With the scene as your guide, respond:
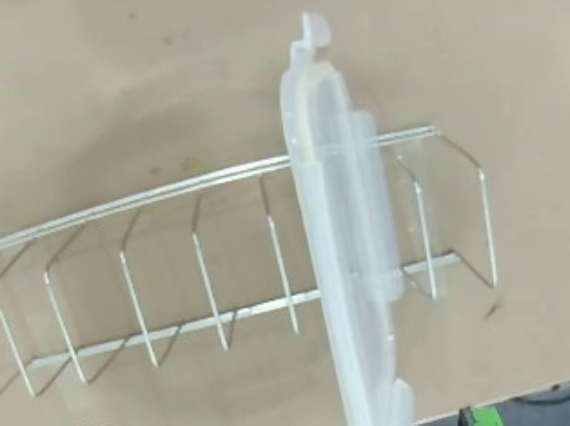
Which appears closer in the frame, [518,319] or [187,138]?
[187,138]

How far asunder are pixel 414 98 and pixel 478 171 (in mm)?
62

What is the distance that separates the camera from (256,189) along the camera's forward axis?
1.358 ft

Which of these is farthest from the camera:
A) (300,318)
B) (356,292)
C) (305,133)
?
(300,318)

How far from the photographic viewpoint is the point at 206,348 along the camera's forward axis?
43.5 centimetres

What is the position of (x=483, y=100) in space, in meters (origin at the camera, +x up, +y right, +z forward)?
(0.074, 0.126, 0.408)

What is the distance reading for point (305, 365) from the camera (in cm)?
44.0

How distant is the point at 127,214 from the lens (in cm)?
41.4

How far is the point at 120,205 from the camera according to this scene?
411 mm

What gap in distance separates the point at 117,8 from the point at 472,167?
9.68 inches

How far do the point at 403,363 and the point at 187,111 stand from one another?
22.3 centimetres

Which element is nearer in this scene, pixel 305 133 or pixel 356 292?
pixel 305 133

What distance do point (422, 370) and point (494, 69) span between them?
8.31 inches

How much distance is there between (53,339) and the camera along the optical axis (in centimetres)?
42.9

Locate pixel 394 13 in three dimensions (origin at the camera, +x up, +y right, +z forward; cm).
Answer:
(12.5, 6.7, 39.5)

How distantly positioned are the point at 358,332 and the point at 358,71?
0.186 metres

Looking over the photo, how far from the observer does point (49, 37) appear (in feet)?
1.275

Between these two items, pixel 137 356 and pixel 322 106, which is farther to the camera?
pixel 137 356

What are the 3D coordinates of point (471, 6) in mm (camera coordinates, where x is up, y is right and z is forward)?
(133, 116, 395)

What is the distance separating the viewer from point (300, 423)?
450 millimetres

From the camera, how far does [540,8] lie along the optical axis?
1.300ft

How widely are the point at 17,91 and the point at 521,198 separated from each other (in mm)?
335

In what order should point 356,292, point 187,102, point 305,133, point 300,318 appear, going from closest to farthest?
point 305,133
point 356,292
point 187,102
point 300,318
